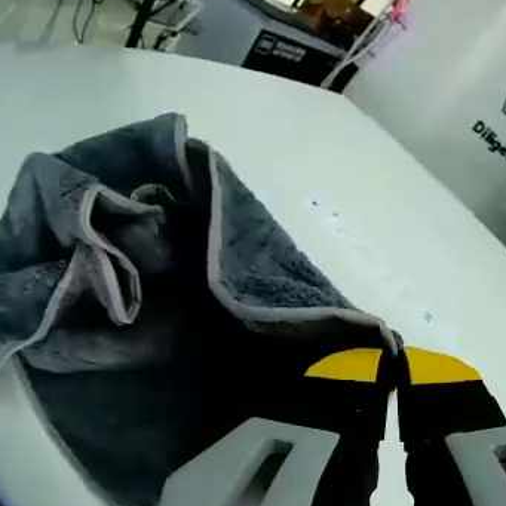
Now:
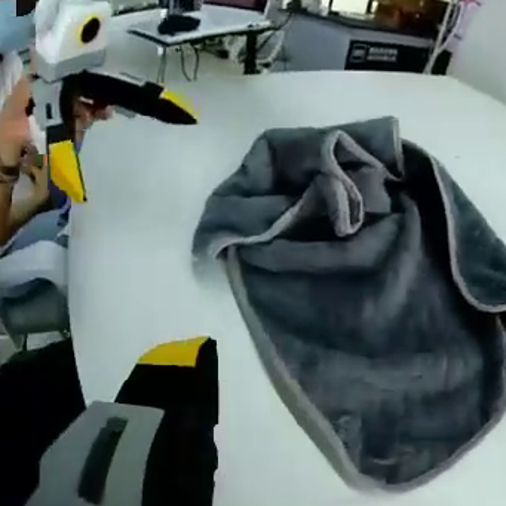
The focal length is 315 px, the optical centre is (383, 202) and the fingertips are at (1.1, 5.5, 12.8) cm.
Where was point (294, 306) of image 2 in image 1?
[90, 419]
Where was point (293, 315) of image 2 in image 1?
[89, 432]
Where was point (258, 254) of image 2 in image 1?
[41, 355]
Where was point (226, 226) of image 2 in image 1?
out of view
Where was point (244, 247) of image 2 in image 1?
[24, 350]
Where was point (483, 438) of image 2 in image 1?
out of view
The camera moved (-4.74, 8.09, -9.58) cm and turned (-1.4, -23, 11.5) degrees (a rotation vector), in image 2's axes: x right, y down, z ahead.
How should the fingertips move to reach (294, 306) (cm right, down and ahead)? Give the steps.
Same point in image 1: (90, 419)
Lens distortion: too large to triangulate
Depth by eye ≈ 22.6 cm
Right of the camera ≈ -6.9 cm
Down from the camera ≈ 8.0 cm
From the fingertips = (right, down, depth) - fingertips = (-6.9, 8.0, 22.6) - (1.1, 5.5, 12.8) = (-8.0, 2.5, 9.8) cm
Would the fingertips close on that exact spot? no
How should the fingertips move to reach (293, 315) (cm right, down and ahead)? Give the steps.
Same point in image 1: (89, 432)
Lens distortion: too large to triangulate
Depth by eye ≈ 21.9 cm
Right of the camera ≈ -6.8 cm
Down from the camera ≈ 8.5 cm
From the fingertips = (right, down, depth) - fingertips = (-6.8, 8.5, 21.9) - (1.1, 5.5, 12.8) = (-7.9, 3.0, 9.1) cm
Would the fingertips close on that exact spot? no
